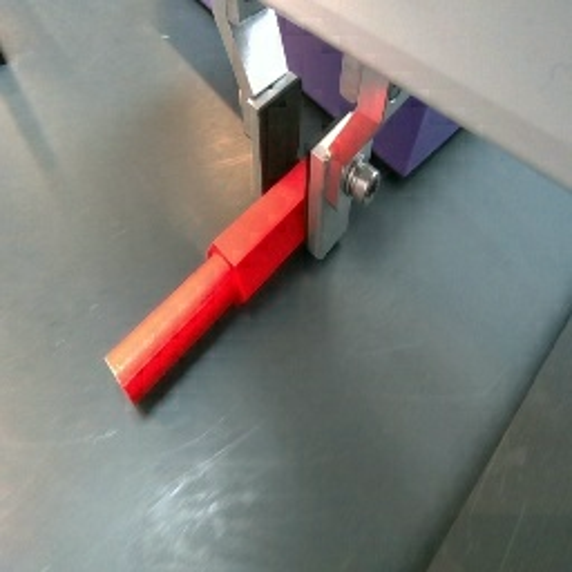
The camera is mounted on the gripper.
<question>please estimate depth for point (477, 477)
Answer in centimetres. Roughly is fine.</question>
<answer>Estimated at 11cm.</answer>
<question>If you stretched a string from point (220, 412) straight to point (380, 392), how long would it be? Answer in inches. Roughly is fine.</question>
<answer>Best guess: 2in.</answer>
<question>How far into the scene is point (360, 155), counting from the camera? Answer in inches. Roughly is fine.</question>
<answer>Close to 5in.</answer>
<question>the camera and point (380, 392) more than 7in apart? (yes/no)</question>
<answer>No</answer>
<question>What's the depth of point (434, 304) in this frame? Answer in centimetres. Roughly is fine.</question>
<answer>About 14cm from the camera.</answer>
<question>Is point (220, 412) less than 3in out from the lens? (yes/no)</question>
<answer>No</answer>
